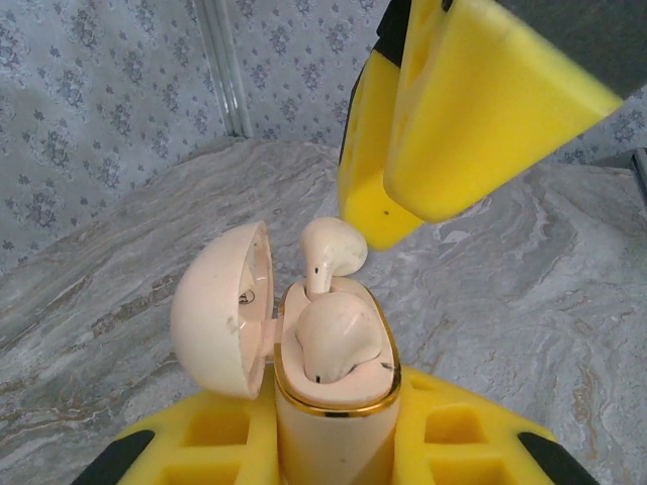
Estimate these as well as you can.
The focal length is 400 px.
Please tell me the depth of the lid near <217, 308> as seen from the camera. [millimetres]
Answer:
67mm.
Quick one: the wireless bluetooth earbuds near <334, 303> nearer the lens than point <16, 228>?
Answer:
Yes.
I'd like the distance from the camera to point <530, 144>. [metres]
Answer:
0.064m.
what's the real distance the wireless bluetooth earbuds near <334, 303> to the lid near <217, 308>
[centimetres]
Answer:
2.0cm.
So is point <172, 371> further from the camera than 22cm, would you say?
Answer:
Yes.
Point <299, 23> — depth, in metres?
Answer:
0.687m.
